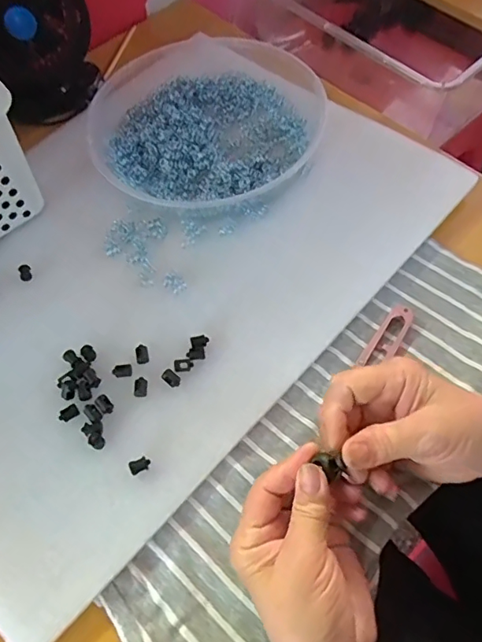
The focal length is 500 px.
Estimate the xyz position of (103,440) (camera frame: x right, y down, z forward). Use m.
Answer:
(-0.100, 0.087, 0.365)

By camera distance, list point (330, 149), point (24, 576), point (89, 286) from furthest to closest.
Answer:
point (330, 149)
point (89, 286)
point (24, 576)

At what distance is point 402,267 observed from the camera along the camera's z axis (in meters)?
0.44

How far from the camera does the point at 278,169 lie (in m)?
0.47

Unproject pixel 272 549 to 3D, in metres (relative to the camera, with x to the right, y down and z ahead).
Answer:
(0.019, 0.135, 0.295)

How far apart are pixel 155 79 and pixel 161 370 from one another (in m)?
0.34

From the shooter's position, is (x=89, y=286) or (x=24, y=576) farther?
(x=89, y=286)

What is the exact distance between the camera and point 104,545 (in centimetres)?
34.0

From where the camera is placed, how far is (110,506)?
0.35 metres

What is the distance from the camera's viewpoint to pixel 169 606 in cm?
32.7

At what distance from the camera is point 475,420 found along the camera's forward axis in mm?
305

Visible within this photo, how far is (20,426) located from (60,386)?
40 mm

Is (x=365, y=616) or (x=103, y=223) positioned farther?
(x=103, y=223)

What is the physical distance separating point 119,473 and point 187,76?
1.403 feet

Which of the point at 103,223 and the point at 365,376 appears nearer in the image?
the point at 365,376

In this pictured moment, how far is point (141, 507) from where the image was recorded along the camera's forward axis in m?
0.35

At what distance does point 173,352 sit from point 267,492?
0.444ft

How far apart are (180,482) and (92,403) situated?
3.49 inches

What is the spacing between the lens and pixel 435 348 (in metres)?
0.40

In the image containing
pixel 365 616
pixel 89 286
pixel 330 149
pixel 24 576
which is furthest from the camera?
pixel 330 149

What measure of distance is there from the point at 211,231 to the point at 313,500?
9.98 inches

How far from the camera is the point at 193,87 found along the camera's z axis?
1.748 ft

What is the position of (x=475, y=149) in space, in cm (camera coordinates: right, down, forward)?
(33.7, -24.8, 72.2)
